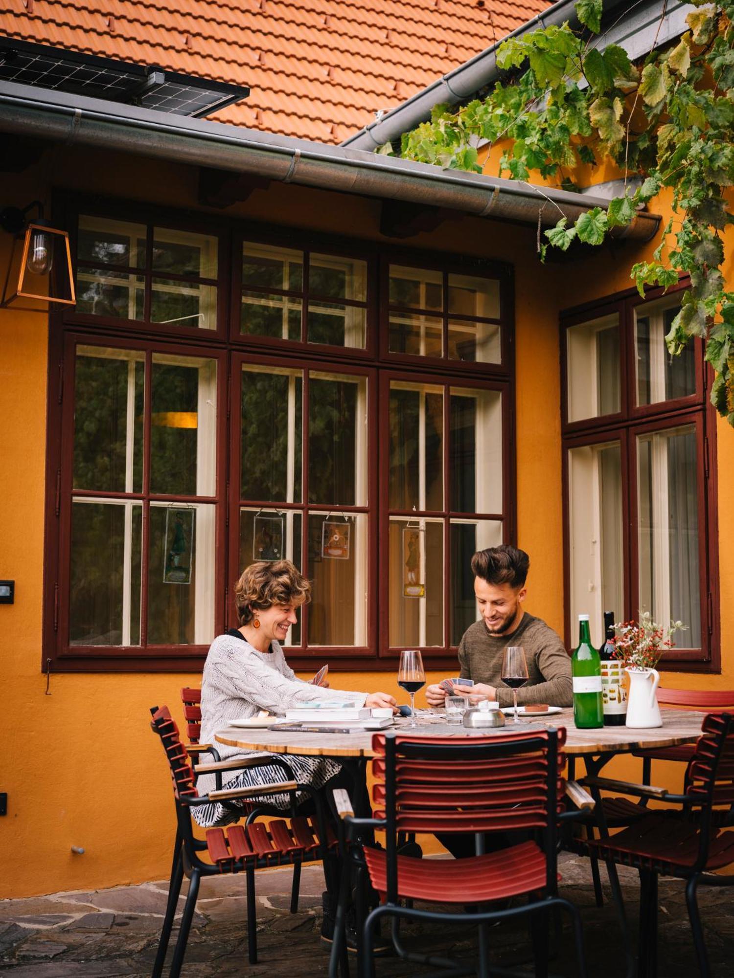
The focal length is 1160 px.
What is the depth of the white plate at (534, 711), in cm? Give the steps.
Opposite edges: (503, 713), (562, 708)
Actual size ~ 21.3 cm
Size in pixels = sqrt((562 - 503)**2 + (713 - 708)**2) = 59 px
Depth = focal length * actual size / size in pixels = 1160 * 21.3 / 59 = 418.8 cm
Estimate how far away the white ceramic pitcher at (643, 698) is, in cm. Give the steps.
Opposite edges: (643, 668), (643, 729)
Actual size ~ 19.7 cm
Size in pixels = 729 - 668 = 61 px
Depth = focal length * actual size / size in pixels = 1160 * 19.7 / 61 = 374.6 cm
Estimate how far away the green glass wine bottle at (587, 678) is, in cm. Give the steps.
Opposite edges: (583, 614), (589, 729)
Actual size ~ 37.1 cm
Size in pixels = sqrt((589 - 583)**2 + (729 - 614)**2) = 115 px
Depth = focal length * actual size / size in pixels = 1160 * 37.1 / 115 = 374.2 cm
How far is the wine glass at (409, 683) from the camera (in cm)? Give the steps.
Opposite edges: (417, 650), (411, 726)
Actual size ~ 25.4 cm
Size in pixels = sqrt((417 - 411)**2 + (726 - 650)**2) = 76 px
Depth = focal length * actual size / size in pixels = 1160 * 25.4 / 76 = 387.7 cm
